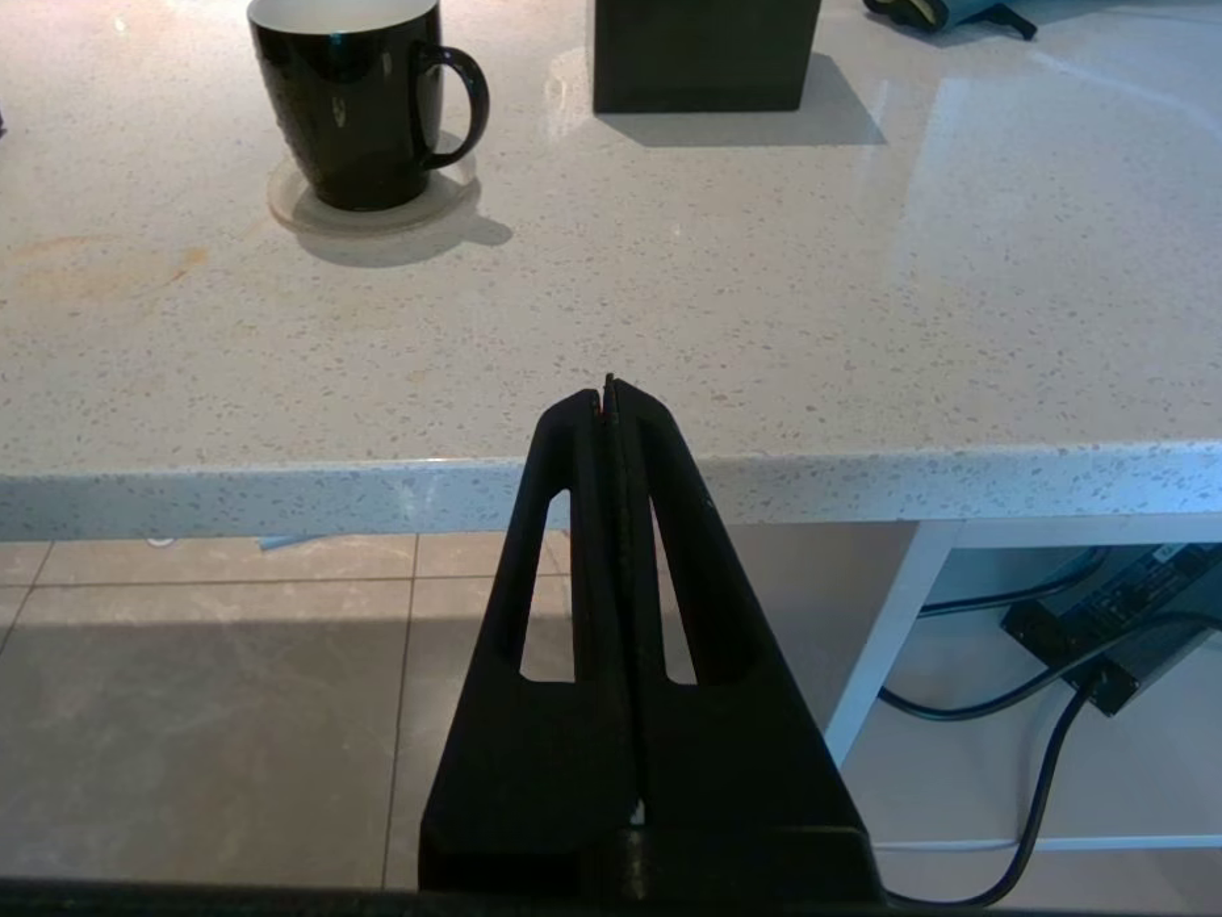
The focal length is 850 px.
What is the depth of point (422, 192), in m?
0.419
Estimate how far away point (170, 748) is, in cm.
110.9
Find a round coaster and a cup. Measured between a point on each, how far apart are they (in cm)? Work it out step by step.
Round coaster: at (305, 216), depth ≈ 41.0 cm
Cup: at (352, 51), depth ≈ 35.1 cm
Difference across the image ≈ 6.3 cm
Depth difference = 41.0 - 35.1 = 5.9 cm
Distance = √(difference across the image² + depth difference²) = √(6.3² + 5.9²) = 8.6 cm
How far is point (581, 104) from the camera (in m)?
0.482
